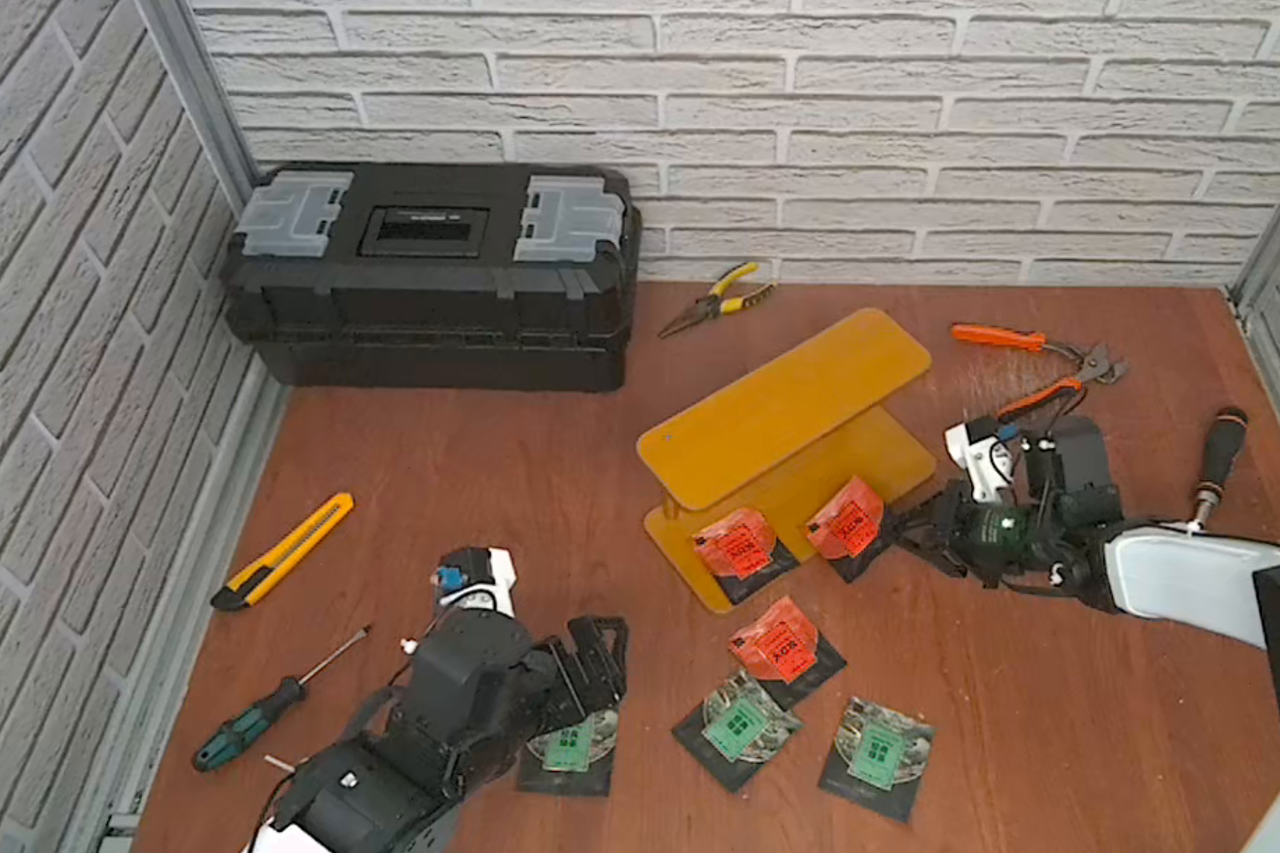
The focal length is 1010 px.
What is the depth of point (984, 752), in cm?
88.2
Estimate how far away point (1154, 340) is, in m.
1.20
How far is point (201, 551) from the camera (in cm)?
105.3
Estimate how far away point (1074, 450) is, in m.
0.78
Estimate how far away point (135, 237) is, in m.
0.95
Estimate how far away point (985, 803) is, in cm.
85.6
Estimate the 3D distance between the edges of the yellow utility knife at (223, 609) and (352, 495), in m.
0.15
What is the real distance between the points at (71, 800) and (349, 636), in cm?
25.7
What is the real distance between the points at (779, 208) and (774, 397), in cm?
32.9
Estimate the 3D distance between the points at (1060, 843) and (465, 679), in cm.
53.6
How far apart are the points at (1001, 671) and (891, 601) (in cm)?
11.7
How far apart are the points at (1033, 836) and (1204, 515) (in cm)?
38.3
